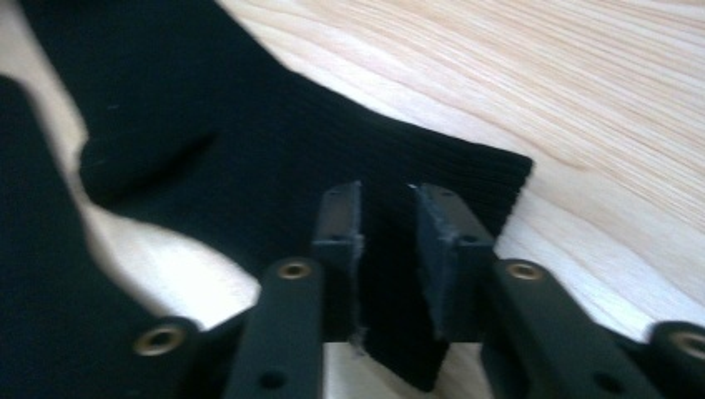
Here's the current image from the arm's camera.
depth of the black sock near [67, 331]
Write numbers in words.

one hundred thirteen millimetres

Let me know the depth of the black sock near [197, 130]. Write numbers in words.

one hundred forty-two millimetres

